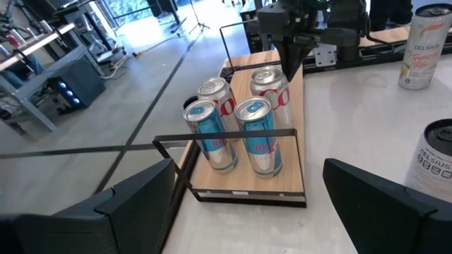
> Suppose the silver-and-blue canned beverage at column 201, row 113 and the silver Diet Coke can at column 269, row 80 swapped spots. In the image, which side of the silver Diet Coke can at column 269, row 80 would the silver-and-blue canned beverage at column 201, row 113 then be on: left or right?
right
> If a waterline drawn on the image rose steadily from its bottom edge, which of the white can at column 429, row 175 or the silver-and-blue canned beverage at column 201, row 113 would it reach first?
the white can
> Which direction word would mislead someone about where the silver Diet Coke can at column 269, row 80 is relative to the silver-and-blue canned beverage at column 201, row 113, right or left?
left
